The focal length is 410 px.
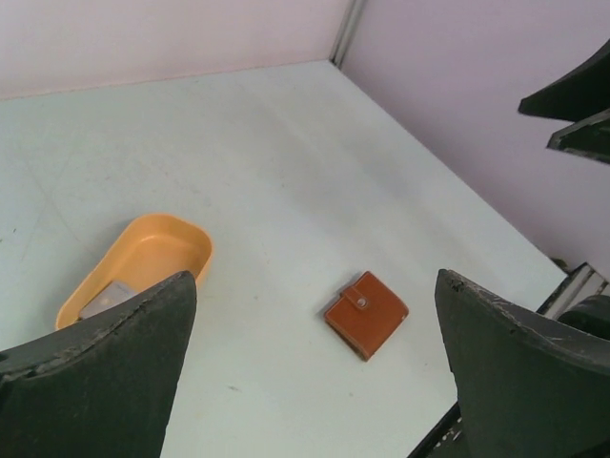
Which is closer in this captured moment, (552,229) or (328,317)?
(328,317)

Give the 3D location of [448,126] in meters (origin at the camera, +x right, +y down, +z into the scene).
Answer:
(0.309, -0.221, 0.871)

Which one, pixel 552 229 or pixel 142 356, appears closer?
pixel 142 356

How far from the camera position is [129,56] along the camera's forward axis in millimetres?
680

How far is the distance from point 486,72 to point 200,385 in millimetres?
736

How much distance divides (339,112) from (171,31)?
1.137ft

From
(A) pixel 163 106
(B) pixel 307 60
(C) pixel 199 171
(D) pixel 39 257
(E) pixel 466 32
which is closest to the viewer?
(D) pixel 39 257

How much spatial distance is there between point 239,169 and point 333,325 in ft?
0.96

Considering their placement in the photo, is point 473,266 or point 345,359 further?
point 473,266

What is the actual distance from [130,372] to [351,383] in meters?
0.42

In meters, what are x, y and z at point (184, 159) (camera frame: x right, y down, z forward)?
(-0.184, -0.106, 0.633)

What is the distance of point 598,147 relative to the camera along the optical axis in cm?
31.7

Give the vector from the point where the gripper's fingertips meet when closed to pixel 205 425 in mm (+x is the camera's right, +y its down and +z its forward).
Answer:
(-103, 177, 259)

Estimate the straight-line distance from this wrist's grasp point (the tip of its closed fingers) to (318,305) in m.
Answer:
0.39

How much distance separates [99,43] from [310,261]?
0.46 meters

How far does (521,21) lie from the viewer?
69.9 cm

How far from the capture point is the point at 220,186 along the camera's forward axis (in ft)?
2.03

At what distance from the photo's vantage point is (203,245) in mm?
509

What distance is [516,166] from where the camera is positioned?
79.5cm

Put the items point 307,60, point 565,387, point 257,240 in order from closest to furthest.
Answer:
point 565,387, point 257,240, point 307,60

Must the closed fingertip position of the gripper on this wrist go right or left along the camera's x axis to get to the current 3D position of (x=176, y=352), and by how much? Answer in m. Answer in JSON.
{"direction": "left", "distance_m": 0.043}

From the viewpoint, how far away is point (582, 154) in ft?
1.06

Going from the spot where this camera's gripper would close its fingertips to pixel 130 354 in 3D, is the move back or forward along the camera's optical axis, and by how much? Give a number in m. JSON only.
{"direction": "back", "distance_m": 0.052}

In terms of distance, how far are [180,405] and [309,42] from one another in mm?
793

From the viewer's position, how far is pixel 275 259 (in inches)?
22.13

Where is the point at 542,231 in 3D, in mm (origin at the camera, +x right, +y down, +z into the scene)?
(478, 5, 802)

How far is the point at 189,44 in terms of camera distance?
73.2 centimetres
